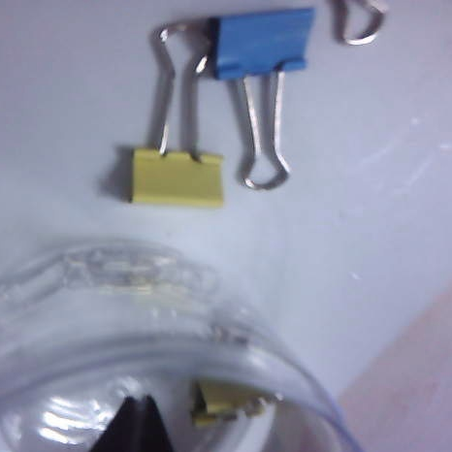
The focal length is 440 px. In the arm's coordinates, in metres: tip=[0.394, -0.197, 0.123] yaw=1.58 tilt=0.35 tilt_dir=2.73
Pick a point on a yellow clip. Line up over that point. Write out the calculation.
Yellow clip: pixel (171, 178)
Going straight down, the gripper lands at: (134, 331)
Offset right in the image: about 0.010 m
Offset up in the image: about 0.047 m
Image right, in the arm's axes = (cos(yaw), sin(yaw)) = (cos(1.58), sin(1.58)) = (-0.009, 1.000)
Image up, in the arm's axes = (-sin(yaw), cos(yaw)) = (-1.000, -0.009)
Move = offset right * image right + offset up * image up = 0.010 * (-0.009, 1.000) + 0.047 * (-1.000, -0.009) = (-0.047, 0.010) m
New position = tip + move = (0.394, -0.197) + (-0.047, 0.010) = (0.347, -0.187) m
Length of the move = sqrt((-0.047)^2 + 0.010^2) = 0.048 m
Lined up before the move (within 0.02 m)? 0.048 >= 0.02, so no
